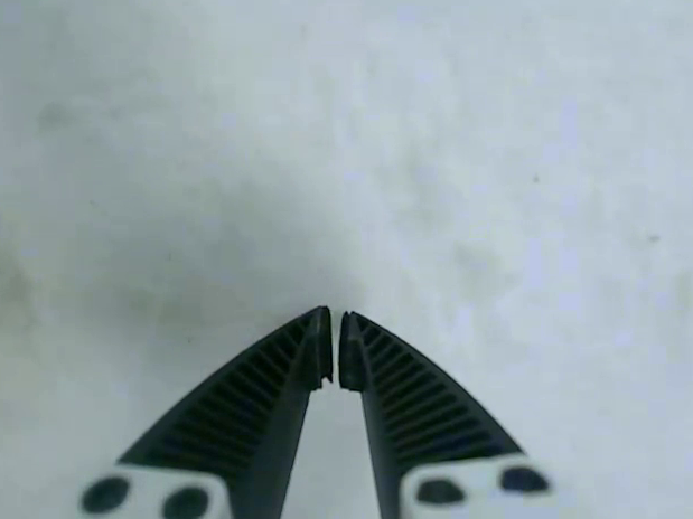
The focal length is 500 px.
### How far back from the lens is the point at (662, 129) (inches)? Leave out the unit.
4.0

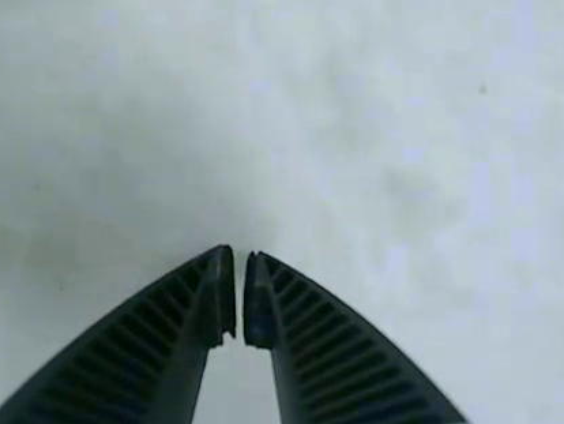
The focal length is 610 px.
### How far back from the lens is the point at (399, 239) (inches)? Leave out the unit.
4.8

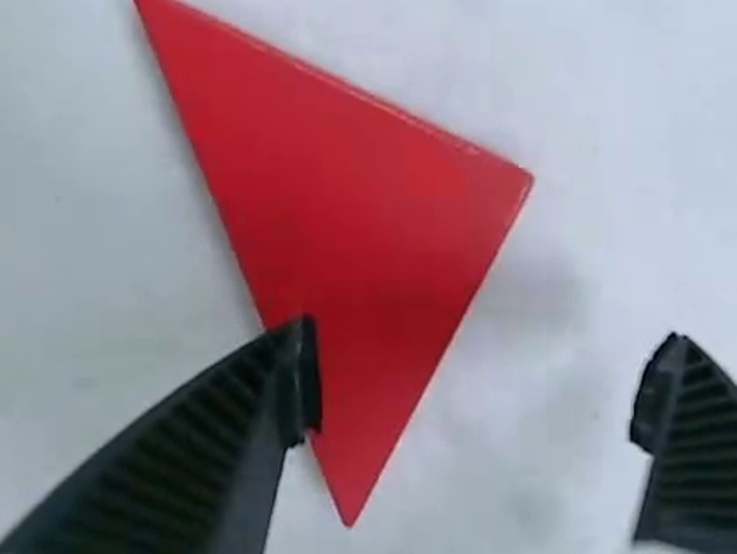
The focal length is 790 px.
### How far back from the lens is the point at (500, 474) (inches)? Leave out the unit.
5.7

